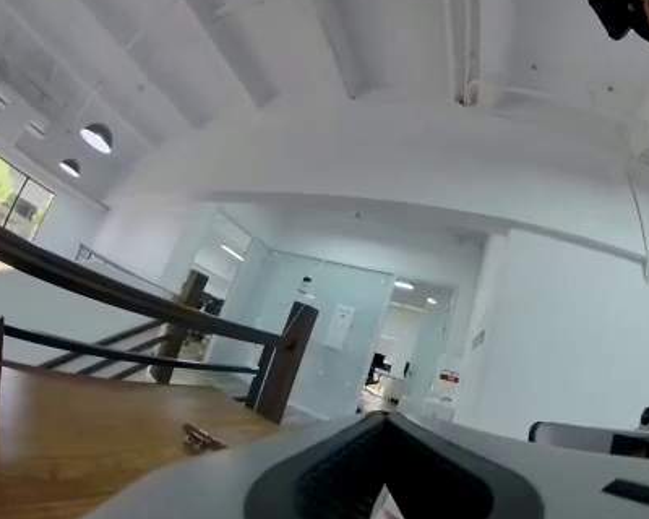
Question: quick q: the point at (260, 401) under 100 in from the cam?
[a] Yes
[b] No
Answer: a

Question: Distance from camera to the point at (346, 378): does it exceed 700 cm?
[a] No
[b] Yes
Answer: a

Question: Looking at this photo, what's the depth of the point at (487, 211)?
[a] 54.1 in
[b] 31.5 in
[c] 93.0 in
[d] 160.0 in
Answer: a

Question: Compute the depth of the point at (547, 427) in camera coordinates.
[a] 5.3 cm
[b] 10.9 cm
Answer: b

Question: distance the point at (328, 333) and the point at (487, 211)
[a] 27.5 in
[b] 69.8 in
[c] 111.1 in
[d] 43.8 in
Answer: c

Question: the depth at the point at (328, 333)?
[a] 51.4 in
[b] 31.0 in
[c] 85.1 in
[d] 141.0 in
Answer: d

